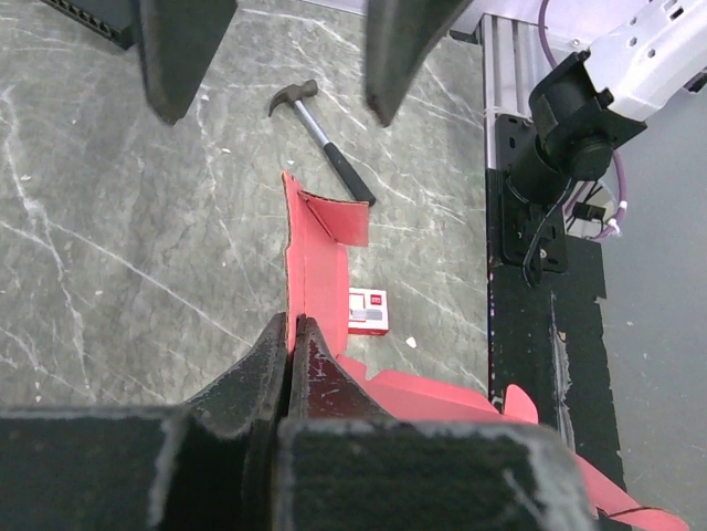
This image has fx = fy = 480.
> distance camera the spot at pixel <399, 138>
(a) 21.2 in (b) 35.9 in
(a)
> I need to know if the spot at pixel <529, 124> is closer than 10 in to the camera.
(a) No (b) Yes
(a)
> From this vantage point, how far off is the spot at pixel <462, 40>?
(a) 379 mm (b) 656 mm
(b)
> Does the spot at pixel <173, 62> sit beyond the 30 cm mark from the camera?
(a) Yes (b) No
(b)
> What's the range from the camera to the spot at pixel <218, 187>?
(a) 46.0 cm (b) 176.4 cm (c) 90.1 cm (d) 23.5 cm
(a)
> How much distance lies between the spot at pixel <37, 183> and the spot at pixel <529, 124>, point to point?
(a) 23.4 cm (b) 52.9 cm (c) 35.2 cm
(b)
